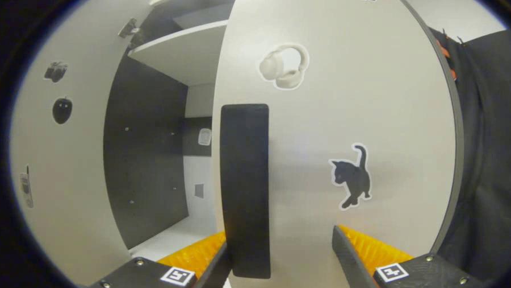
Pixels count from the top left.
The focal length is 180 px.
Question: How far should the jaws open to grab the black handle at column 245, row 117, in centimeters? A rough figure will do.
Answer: Approximately 3 centimeters.

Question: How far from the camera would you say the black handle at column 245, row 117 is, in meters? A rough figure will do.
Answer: Around 0.10 meters.

